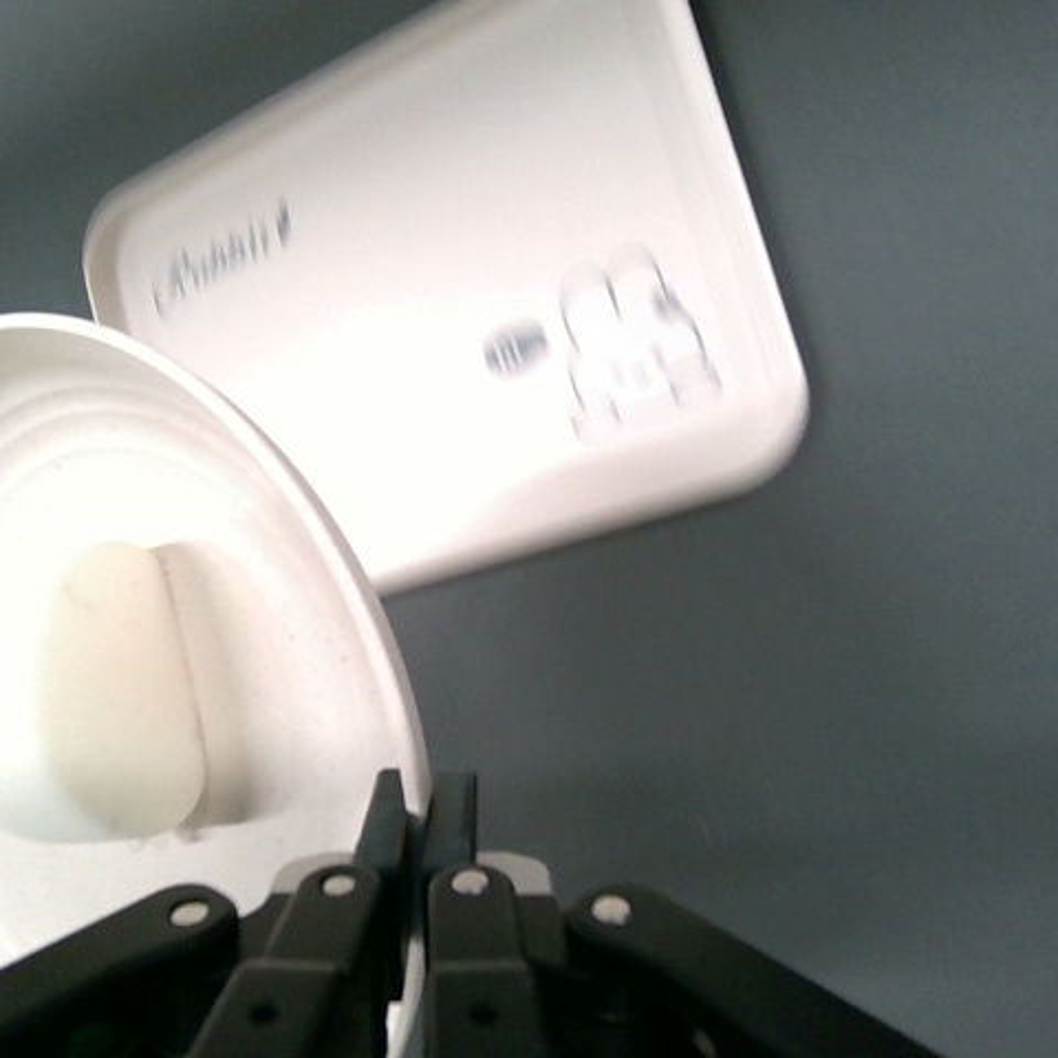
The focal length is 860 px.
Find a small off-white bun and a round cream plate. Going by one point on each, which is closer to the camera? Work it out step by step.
Small off-white bun: pixel (65, 737), depth: about 14.9 cm
Round cream plate: pixel (25, 439), depth: about 18.7 cm
Compare the depths: 14.9 < 18.7
Closer to the camera: small off-white bun
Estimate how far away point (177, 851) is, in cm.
19.0
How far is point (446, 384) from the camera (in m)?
0.36
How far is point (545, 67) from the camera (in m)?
0.34
